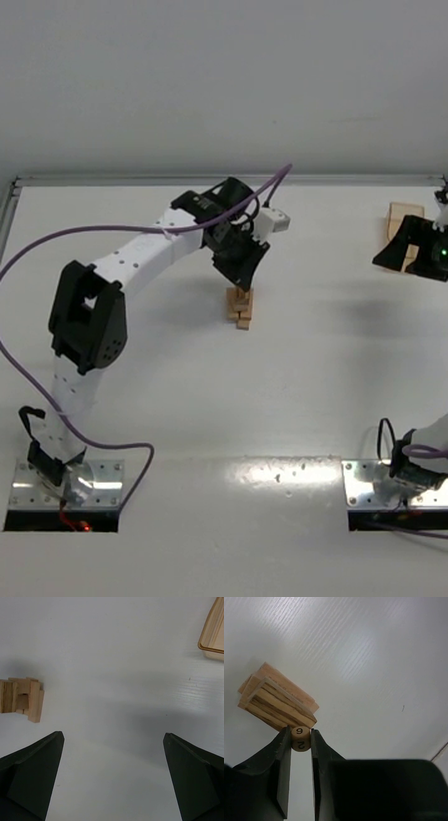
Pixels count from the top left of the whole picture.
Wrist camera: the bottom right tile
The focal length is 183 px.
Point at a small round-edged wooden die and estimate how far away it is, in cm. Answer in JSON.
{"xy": [300, 738], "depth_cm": 14.0}
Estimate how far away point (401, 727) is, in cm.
31.0
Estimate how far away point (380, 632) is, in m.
0.24
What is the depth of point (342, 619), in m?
0.23
